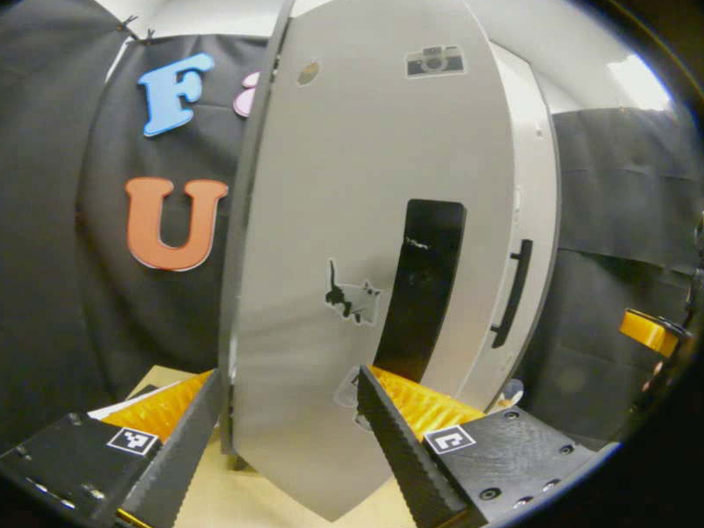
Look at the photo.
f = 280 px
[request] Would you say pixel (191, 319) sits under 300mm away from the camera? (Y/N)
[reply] N
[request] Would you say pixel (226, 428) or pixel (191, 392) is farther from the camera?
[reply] pixel (226, 428)
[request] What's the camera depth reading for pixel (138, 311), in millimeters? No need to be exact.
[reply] 646mm
